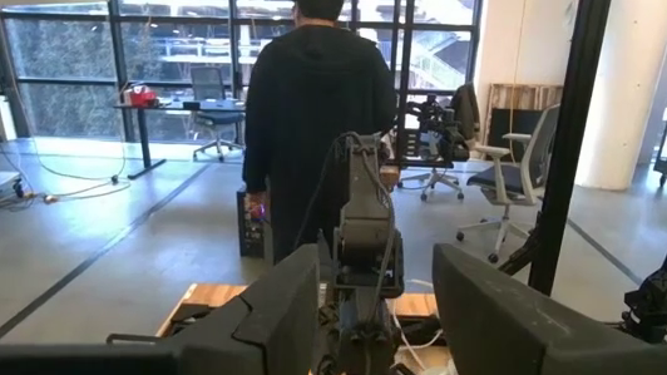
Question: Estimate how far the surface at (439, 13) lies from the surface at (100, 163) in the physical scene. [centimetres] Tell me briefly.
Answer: The surface at (439, 13) lies at a distance from the surface at (100, 163) of about 426.6 cm.

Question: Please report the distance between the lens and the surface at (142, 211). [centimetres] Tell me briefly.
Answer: Relative to the camera, the surface at (142, 211) sits at a depth of 358.5 cm.

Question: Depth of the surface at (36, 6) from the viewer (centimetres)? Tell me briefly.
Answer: The estimated depth of the surface at (36, 6) from the camera is 457.2 cm.

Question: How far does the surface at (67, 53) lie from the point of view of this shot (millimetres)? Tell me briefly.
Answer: Relative to the camera, the surface at (67, 53) sits at a depth of 4675 mm.

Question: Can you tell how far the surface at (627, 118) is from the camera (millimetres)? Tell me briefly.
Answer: Seen from the camera, the surface at (627, 118) lies at a depth of 3935 mm.

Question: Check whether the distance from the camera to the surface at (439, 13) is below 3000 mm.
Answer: no

